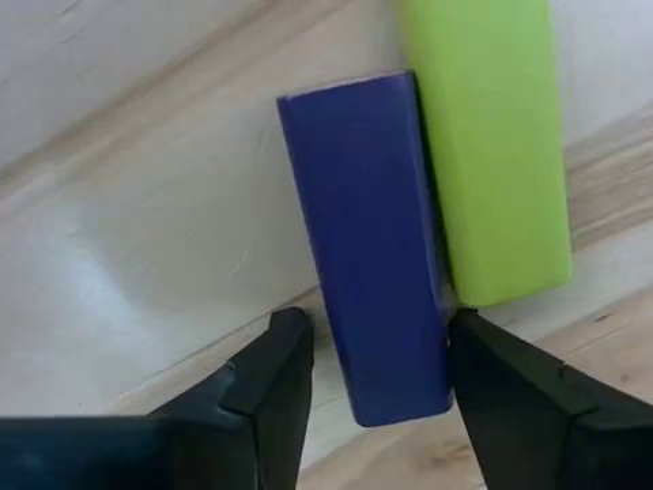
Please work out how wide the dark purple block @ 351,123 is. 2.3 centimetres
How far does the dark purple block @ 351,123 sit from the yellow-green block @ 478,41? 2.5 centimetres
